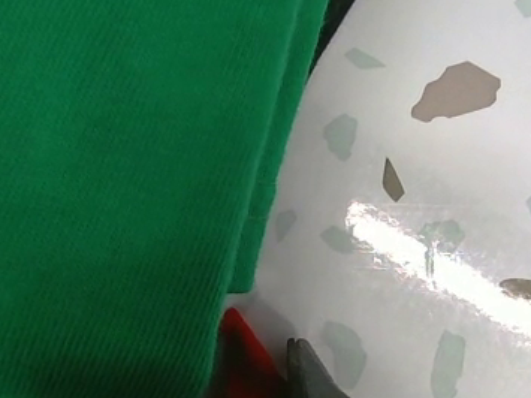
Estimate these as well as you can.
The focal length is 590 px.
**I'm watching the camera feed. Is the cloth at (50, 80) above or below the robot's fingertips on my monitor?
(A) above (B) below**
(A) above

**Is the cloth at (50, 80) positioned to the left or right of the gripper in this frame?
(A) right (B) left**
(B) left

